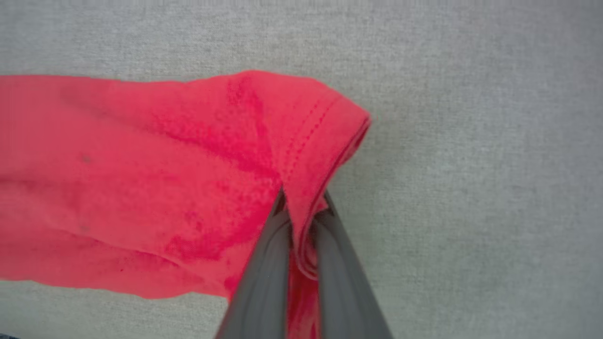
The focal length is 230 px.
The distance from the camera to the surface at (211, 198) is 14.8 centimeters.
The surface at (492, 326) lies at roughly 13.1 centimeters from the camera.
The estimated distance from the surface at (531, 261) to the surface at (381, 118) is 12.3 centimeters.
